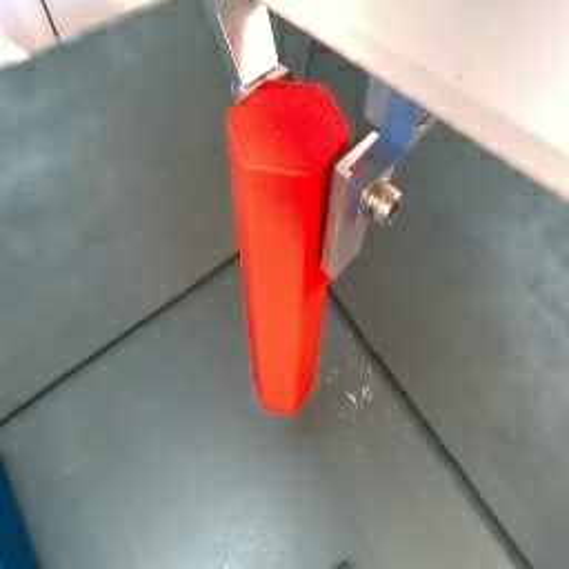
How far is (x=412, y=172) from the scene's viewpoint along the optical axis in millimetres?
328

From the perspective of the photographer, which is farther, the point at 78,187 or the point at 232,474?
the point at 78,187

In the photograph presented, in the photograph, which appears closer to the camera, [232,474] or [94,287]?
[232,474]

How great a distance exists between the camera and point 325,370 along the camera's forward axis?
1.142 ft

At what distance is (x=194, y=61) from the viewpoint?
360mm

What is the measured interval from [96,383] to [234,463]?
154 millimetres

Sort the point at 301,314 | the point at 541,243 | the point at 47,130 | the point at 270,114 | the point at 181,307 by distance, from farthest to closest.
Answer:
the point at 181,307 → the point at 47,130 → the point at 541,243 → the point at 301,314 → the point at 270,114

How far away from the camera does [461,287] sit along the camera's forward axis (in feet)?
0.986

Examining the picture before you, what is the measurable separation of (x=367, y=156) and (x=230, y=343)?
0.273 m

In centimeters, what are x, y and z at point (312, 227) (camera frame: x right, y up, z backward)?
(1.3, 1.6, -12.8)

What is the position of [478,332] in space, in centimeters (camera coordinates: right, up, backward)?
(17.0, -2.9, -29.1)

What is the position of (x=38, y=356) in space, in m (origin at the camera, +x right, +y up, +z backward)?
(-0.230, -0.050, -0.331)

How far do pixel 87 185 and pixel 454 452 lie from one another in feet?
1.254

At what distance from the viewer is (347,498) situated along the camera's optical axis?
29.6 cm

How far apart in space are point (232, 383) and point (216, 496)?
7.9 centimetres

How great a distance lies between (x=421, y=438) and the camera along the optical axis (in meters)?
0.317

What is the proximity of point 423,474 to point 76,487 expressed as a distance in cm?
30.5

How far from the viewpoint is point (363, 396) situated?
335 mm

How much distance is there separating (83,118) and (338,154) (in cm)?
30.5

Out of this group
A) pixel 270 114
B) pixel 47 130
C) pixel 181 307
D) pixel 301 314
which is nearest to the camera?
pixel 270 114

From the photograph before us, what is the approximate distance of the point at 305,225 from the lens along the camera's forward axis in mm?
127

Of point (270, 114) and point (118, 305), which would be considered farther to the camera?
point (118, 305)

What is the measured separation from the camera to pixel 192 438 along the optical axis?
0.320 metres
